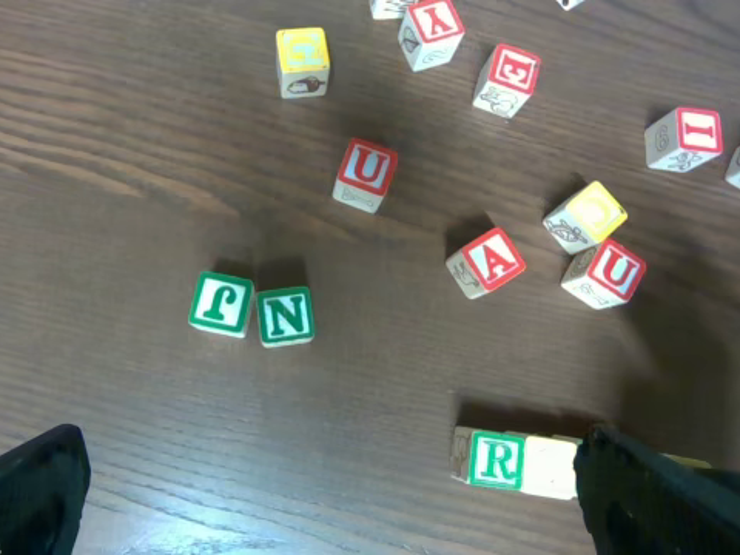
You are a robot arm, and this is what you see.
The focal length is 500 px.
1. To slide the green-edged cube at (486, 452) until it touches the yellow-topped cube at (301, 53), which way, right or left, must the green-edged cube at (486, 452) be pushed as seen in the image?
left
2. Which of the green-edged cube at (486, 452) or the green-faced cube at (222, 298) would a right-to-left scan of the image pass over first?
the green-edged cube
